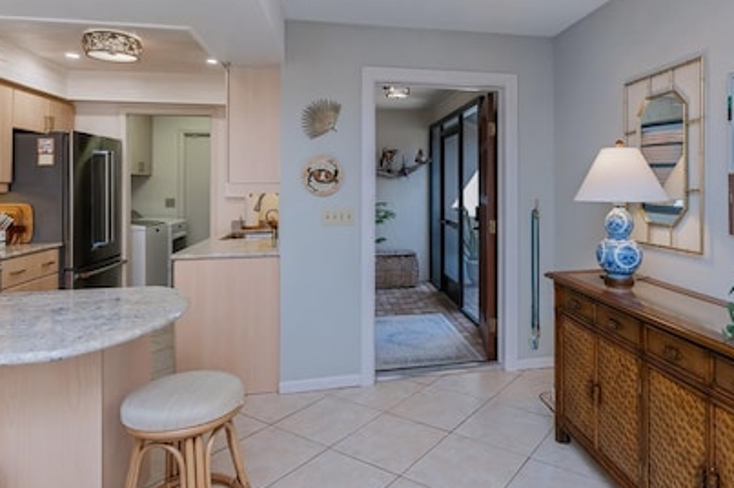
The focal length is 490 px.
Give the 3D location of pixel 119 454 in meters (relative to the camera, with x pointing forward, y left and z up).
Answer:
(2.08, 0.90, -0.77)

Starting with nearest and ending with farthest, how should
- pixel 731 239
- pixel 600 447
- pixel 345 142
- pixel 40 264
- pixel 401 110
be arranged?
1. pixel 731 239
2. pixel 600 447
3. pixel 345 142
4. pixel 40 264
5. pixel 401 110

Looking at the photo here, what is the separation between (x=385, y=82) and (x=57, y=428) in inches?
101

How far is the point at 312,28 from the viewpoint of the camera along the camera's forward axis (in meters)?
3.25

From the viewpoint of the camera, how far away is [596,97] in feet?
9.32

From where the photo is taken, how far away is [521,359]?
3.64 meters

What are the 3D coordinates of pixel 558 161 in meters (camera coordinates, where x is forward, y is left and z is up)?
(3.41, -1.43, 0.62)

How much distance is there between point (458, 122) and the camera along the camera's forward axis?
216 inches

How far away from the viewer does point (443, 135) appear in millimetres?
6155

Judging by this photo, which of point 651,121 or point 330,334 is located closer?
point 651,121

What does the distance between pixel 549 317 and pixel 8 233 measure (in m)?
4.18

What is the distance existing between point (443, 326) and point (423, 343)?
517 mm

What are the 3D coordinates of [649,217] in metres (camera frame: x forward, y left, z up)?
(2.39, -1.51, 0.14)

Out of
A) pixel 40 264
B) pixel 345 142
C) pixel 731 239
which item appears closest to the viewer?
pixel 731 239

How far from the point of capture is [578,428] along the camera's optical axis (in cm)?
239

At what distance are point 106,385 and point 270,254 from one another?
1612 millimetres

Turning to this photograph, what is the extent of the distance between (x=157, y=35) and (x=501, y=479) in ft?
12.0

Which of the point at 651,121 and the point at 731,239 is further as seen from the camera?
the point at 651,121

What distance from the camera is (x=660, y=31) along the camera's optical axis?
2218 millimetres

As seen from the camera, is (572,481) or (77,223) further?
(77,223)

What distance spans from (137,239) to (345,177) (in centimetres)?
341

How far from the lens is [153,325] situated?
5.62ft

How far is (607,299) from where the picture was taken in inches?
80.1
